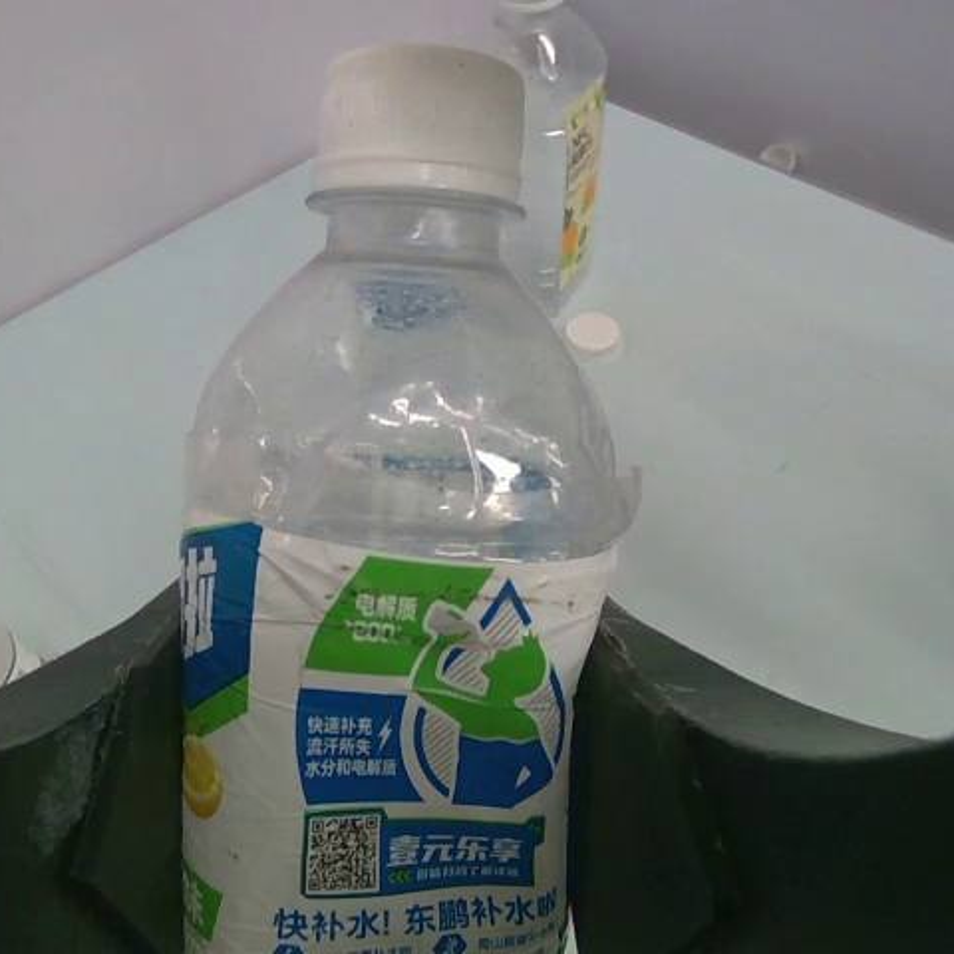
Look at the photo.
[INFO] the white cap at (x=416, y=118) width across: 0.7 inches.
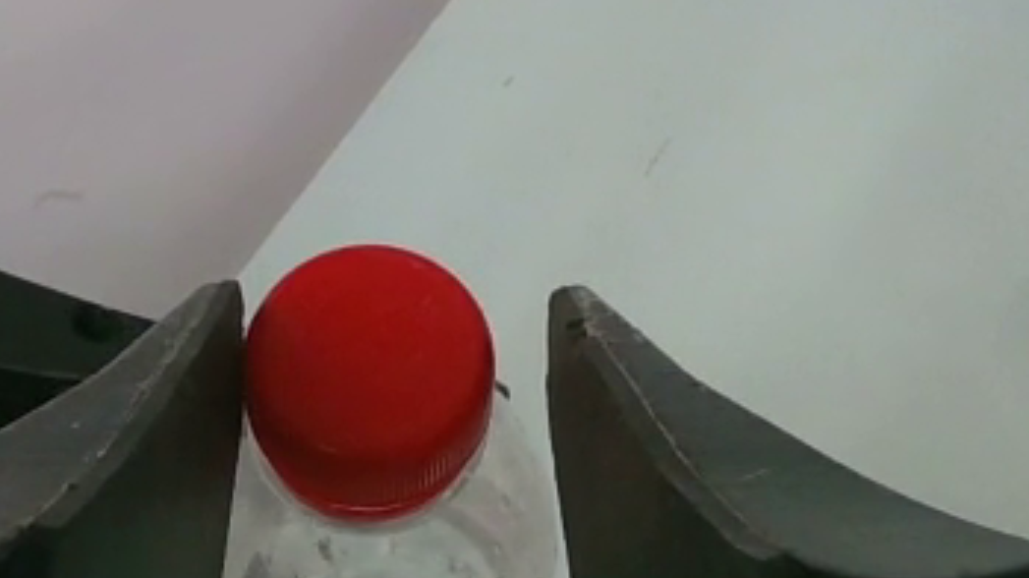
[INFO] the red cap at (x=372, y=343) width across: 1.1 inches.
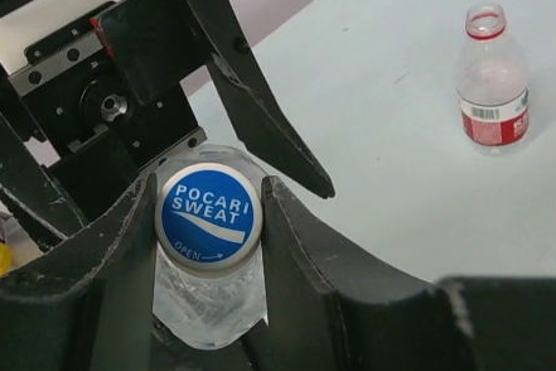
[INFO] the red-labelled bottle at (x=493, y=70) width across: 2.4 inches.
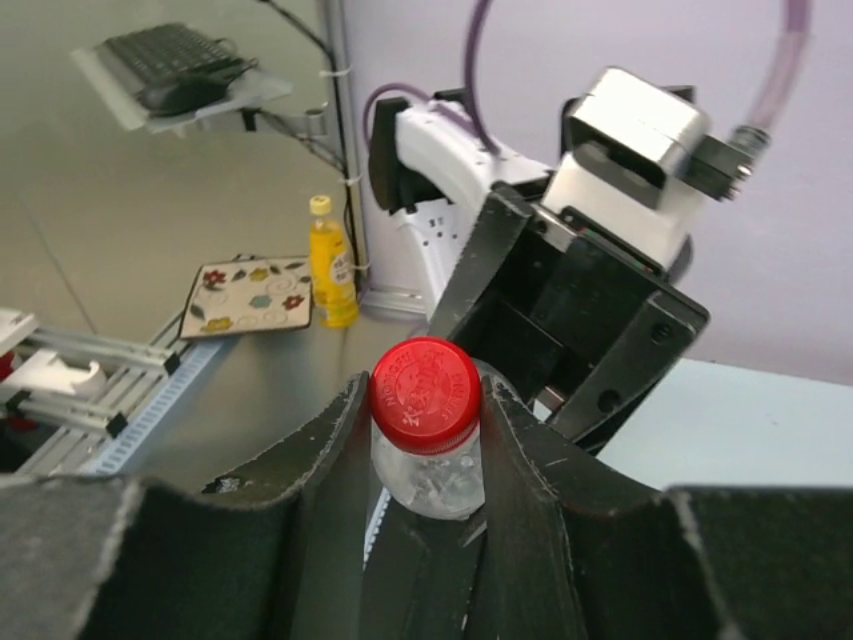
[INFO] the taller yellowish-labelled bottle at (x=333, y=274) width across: 2.4 inches.
